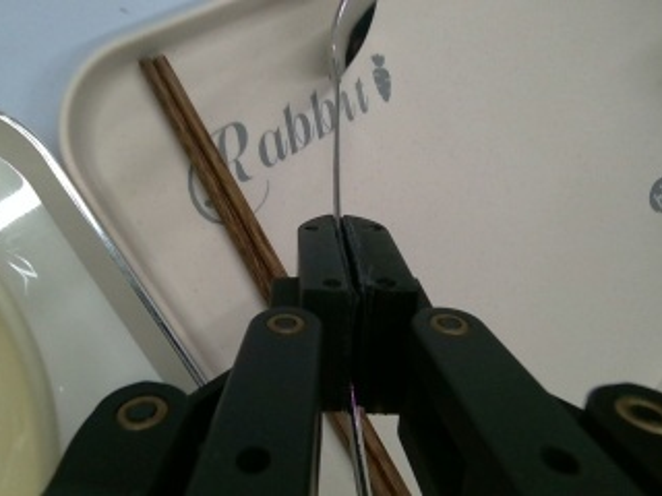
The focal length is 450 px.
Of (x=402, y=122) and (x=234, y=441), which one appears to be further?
(x=402, y=122)

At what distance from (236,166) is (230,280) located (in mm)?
40

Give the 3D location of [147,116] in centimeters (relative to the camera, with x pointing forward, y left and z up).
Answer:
(14.4, 6.1, 4.4)

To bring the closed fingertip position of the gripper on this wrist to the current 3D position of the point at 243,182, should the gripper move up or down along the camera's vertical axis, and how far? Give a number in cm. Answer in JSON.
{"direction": "up", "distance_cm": 2.5}

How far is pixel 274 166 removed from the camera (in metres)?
0.163

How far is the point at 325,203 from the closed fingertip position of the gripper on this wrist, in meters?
0.063

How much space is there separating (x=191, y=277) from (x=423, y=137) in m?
0.115

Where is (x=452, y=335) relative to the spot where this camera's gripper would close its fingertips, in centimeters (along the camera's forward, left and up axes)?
(-3.7, -1.9, -1.2)

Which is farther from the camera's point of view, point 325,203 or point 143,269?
point 325,203

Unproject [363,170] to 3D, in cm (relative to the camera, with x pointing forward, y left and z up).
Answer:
(18.1, -1.2, 3.1)

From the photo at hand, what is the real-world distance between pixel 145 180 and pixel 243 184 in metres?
0.033

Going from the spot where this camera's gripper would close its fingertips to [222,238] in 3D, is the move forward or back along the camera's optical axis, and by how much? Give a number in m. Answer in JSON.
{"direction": "forward", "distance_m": 0.040}

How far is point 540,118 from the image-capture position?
23.3 cm

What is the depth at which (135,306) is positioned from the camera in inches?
5.27

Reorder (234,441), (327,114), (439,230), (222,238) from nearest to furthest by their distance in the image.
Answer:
1. (234,441)
2. (222,238)
3. (327,114)
4. (439,230)

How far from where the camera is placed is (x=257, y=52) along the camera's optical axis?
0.164 metres

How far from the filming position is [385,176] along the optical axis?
0.186 m

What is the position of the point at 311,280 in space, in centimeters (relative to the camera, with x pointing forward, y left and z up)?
(8.5, 0.4, -0.6)

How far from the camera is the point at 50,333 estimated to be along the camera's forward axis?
127 mm

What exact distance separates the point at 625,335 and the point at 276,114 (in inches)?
8.44

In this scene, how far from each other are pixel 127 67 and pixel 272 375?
0.123m

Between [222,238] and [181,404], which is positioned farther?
[222,238]

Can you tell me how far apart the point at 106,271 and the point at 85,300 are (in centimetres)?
1.1

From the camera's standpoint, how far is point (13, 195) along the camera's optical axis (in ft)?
0.412

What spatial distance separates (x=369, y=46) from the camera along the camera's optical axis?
0.188 metres

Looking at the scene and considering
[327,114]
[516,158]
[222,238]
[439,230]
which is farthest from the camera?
[516,158]

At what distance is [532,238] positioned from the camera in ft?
0.728
